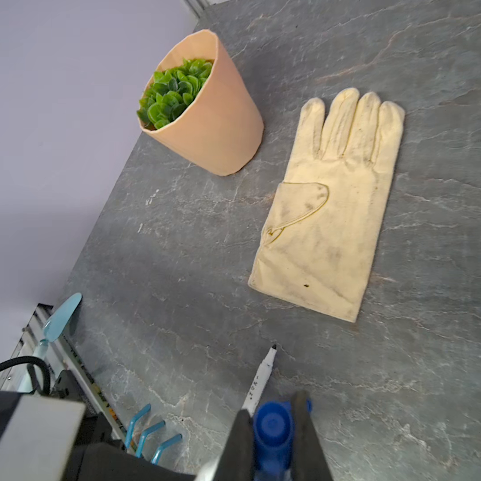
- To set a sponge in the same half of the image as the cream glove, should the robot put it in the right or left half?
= right
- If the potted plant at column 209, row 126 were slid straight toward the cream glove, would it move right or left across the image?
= right
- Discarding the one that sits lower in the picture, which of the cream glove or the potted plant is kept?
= the potted plant
